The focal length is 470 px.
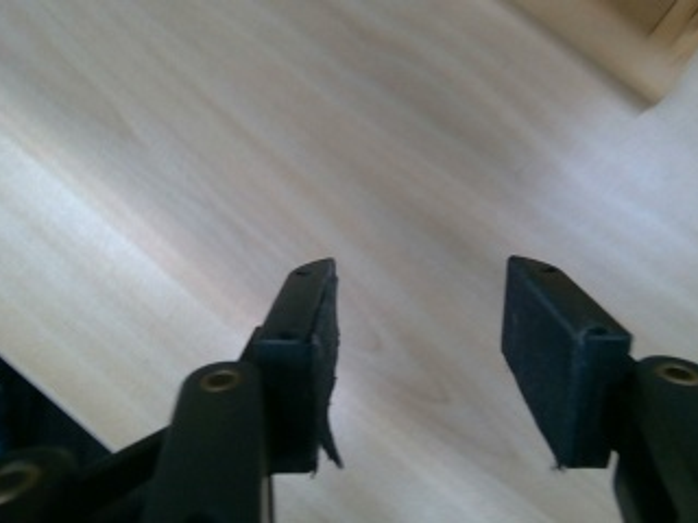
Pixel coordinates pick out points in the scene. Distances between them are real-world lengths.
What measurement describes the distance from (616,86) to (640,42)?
0.020 metres

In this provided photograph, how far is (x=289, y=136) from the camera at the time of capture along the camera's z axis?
224 mm

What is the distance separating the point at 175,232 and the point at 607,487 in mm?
229

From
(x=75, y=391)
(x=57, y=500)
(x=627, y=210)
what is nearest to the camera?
(x=57, y=500)

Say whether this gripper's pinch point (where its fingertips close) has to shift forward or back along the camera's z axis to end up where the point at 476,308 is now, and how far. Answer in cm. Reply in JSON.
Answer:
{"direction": "forward", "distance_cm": 10.0}

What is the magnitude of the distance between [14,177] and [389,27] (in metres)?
0.193

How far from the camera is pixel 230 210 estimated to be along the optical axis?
0.741 ft

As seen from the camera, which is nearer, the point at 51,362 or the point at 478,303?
the point at 478,303

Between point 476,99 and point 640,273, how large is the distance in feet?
0.357

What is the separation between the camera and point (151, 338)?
0.226m

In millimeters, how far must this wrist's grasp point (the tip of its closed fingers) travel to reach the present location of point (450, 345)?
109

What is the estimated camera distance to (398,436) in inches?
8.40

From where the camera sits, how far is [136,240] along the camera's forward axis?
230mm

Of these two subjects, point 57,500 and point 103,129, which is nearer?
point 57,500

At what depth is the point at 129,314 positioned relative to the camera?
0.751 ft

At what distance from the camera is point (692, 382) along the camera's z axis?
0.063 m

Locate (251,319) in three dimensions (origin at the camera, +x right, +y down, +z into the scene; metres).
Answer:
(-0.044, 0.027, 0.222)

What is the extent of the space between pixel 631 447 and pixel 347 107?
7.45 inches

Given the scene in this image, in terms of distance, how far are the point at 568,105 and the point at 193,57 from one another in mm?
177

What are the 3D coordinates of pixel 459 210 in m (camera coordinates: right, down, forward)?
(0.051, -0.023, 0.214)

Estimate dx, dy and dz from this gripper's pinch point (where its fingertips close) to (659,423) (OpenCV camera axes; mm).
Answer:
(22, 12, -54)

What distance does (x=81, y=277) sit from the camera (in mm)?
233

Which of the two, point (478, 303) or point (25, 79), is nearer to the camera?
point (478, 303)

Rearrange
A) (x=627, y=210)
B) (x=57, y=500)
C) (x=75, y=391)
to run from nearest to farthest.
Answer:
(x=57, y=500) < (x=627, y=210) < (x=75, y=391)

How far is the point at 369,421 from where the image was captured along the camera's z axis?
0.215 metres

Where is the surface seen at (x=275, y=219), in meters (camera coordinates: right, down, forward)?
(-0.033, -0.020, 0.223)

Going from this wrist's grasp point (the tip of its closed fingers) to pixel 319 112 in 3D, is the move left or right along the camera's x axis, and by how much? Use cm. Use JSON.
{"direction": "left", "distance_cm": 3.0}
